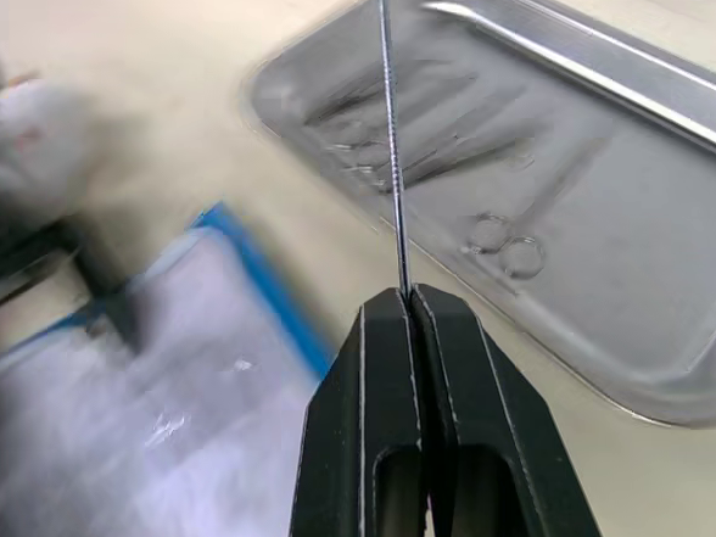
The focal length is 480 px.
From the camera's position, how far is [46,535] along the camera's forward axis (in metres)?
0.19

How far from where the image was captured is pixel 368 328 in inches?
2.95

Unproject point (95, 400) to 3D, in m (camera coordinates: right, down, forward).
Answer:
(-0.120, 0.060, 0.216)

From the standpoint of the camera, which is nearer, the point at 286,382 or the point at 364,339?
the point at 364,339

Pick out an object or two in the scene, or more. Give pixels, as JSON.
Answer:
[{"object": "thin silver instrument", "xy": [391, 141]}]

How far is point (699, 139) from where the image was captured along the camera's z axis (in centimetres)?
28.5

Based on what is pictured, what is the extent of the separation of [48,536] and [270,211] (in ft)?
0.58

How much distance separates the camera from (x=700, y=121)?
0.29 metres

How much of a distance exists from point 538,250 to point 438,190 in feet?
0.21

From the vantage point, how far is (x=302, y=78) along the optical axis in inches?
12.57

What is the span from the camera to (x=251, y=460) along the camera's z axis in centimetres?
19.8

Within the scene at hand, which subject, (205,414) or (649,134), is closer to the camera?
(205,414)

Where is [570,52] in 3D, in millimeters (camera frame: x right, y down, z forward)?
(146, -148, 325)

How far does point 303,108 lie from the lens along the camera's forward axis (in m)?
0.31

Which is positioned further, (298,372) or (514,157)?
(514,157)

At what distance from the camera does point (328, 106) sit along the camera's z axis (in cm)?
30.7

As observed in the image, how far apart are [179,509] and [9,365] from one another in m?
0.11

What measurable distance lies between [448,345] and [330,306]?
169mm
